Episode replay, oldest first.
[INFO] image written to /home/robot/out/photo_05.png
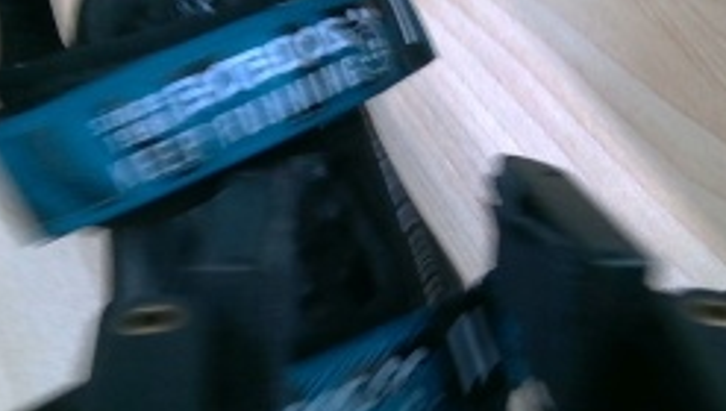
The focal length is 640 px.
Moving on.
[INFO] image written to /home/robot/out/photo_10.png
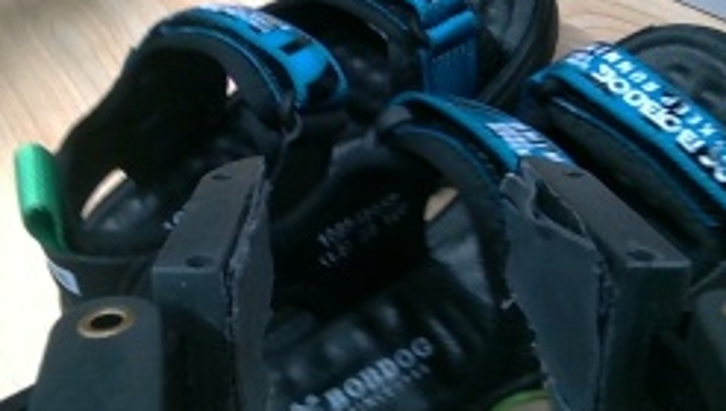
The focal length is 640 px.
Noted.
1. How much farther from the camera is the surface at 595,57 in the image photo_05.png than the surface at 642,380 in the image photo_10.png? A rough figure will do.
11 cm
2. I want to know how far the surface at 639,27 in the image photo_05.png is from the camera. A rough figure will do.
19 cm
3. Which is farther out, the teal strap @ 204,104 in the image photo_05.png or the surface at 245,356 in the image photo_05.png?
The teal strap @ 204,104 in the image photo_05.png
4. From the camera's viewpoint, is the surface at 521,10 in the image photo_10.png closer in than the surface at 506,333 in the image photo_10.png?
No
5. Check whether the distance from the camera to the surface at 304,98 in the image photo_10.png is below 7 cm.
No
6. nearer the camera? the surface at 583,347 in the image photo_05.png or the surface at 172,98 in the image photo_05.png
The surface at 583,347 in the image photo_05.png
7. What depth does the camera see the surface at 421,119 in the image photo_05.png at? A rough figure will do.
18 cm
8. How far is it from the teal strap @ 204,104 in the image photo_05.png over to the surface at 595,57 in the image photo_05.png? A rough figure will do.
13 cm
